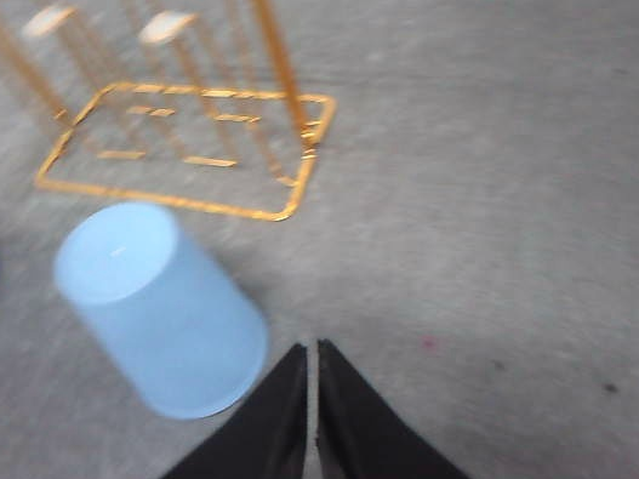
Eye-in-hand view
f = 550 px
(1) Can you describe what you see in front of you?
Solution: I'm looking down at a plain grey surface, with a light blue cup standing upside down on the left. Behind it, at the upper left, is a yellow-orange wire rack with upright posts. The tips of my dark gripper fingers show at the bottom, and the right side is mostly empty apart from a few small marks.
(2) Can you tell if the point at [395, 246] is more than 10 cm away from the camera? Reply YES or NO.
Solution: YES.
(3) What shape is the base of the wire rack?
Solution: It is roughly a rectangle with rounded corners.
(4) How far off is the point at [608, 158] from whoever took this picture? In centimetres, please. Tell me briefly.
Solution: I'd estimate 36.2 cm.
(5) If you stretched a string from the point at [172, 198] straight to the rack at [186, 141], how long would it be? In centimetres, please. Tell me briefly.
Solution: About 6.2 cm.
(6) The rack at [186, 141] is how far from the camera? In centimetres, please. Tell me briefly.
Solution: 44.7 cm.
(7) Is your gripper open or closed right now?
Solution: My gripper looks closed or very nearly closed, with only a thin gap between its dark fingers.
